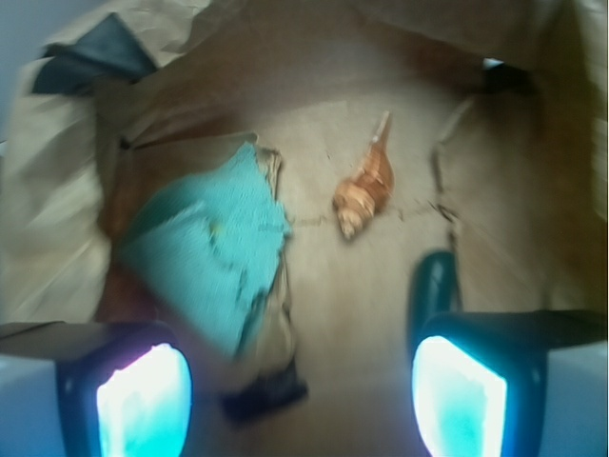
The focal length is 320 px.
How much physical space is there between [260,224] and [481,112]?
15.3cm

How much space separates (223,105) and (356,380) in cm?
18.4

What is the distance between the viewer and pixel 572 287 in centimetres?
16.1

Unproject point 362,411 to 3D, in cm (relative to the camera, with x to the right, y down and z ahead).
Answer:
(4.2, 10.4, 17.8)

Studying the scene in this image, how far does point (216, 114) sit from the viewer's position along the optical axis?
19.4 cm

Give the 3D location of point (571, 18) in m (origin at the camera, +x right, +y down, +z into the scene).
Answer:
(0.107, -0.082, 0.100)

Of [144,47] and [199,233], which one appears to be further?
[199,233]

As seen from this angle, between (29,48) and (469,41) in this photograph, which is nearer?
(469,41)

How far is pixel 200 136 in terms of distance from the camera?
19.5 centimetres

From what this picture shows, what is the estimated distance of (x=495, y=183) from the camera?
18.8cm

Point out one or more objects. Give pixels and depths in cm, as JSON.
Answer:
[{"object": "shell", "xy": [365, 191], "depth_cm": 16.8}, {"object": "teal cloth", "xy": [205, 253], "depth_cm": 15.9}]

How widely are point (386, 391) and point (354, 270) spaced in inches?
2.86

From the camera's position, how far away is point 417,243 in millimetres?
189

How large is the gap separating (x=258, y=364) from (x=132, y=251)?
8.8 cm

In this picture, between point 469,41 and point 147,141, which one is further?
point 147,141

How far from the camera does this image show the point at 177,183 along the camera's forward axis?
17.6 cm

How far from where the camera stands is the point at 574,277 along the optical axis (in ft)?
0.529

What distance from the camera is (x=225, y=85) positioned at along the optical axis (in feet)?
0.603
